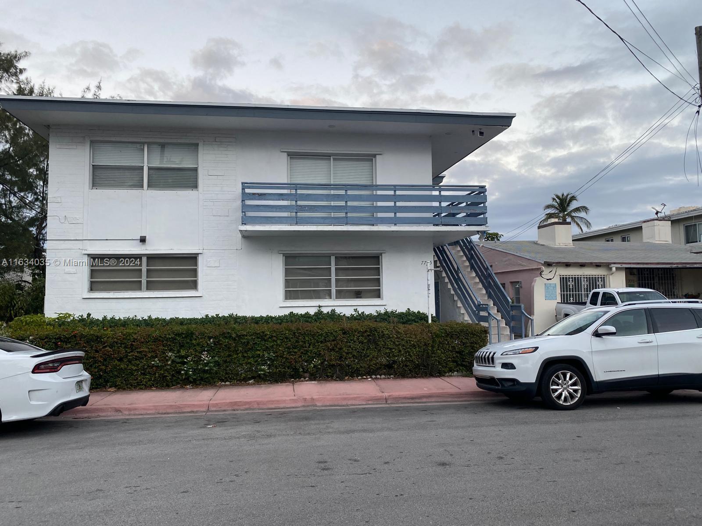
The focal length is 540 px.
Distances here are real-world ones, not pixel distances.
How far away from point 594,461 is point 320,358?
6606 millimetres

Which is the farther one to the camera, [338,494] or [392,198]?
[392,198]

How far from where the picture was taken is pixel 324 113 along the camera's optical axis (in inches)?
540

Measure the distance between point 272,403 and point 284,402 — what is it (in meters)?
0.22

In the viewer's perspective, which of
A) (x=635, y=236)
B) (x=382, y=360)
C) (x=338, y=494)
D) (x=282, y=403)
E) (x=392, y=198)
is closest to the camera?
(x=338, y=494)

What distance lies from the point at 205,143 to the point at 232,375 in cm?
646

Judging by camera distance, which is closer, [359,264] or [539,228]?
[359,264]

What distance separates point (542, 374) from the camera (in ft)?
28.5

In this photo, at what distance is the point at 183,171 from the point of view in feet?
46.9

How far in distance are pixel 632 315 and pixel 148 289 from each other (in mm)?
11158

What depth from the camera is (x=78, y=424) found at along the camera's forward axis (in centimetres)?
863

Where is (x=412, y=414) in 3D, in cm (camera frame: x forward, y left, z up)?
(888, -101, -249)

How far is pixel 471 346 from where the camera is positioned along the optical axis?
1220 centimetres

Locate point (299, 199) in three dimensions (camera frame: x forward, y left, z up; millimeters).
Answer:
(13594, 1299, 1598)

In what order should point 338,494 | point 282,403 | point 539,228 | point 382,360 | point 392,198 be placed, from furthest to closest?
point 539,228 → point 392,198 → point 382,360 → point 282,403 → point 338,494

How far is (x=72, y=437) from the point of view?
767cm

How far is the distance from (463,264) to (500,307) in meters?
3.29

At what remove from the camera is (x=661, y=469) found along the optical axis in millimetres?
5609

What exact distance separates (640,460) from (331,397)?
5.39 metres

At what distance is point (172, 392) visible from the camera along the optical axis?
425 inches

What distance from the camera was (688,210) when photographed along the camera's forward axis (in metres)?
28.6

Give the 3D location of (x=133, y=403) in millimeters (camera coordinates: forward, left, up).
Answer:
(9727, 3920, -2544)

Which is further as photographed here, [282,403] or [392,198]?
[392,198]
